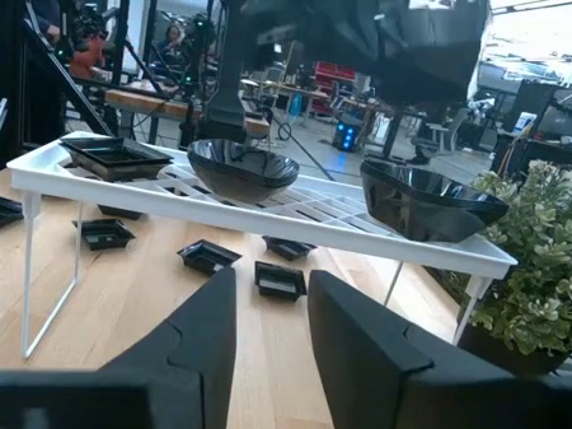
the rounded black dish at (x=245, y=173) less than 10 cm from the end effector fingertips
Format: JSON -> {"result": false}
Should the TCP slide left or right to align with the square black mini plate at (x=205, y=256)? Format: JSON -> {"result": "left"}
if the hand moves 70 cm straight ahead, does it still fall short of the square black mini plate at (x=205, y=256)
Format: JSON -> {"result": false}
